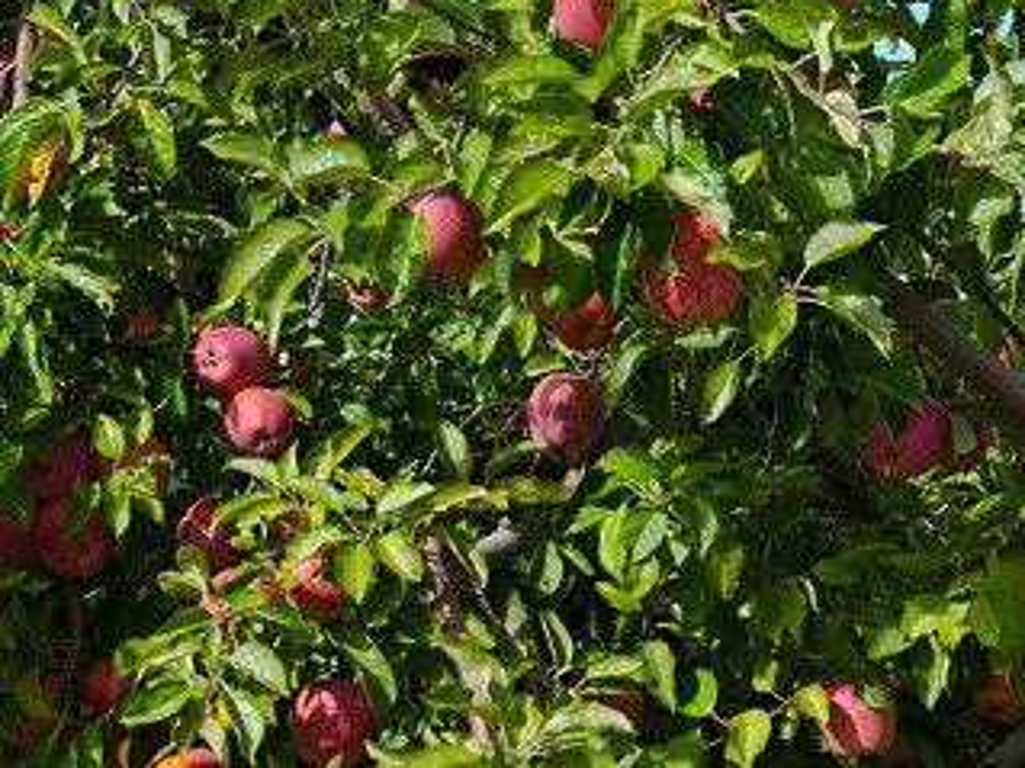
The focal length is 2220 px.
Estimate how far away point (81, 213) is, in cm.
177.5
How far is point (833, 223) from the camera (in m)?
1.345
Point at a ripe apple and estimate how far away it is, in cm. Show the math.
Position in the image: (692, 274)
Edge pixels: (686, 210), (692, 322)
Apparent size = √((692 − 686)² + (322 − 210)²) = 112 px
Physical size ≈ 7.4 cm
Depth = focal length × physical size ÷ apparent size = 2220 × 7.4 ÷ 112 = 146.7 cm
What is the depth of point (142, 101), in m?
1.703
